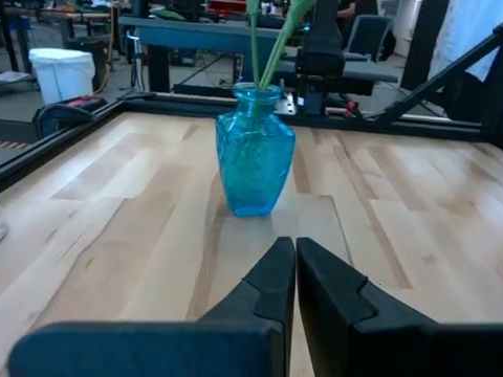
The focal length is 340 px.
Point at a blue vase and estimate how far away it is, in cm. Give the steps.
Position in the image: (254, 136)
Edge pixels: (255, 90), (255, 215)
Size in pixels = 215 − 90 = 125 px
True size ≈ 12.0 cm
Depth = focal length × true size / size in pixels = 340 × 12.0 / 125 = 32.6 cm
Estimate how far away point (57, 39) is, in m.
4.216
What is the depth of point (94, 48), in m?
3.648
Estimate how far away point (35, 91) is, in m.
3.612
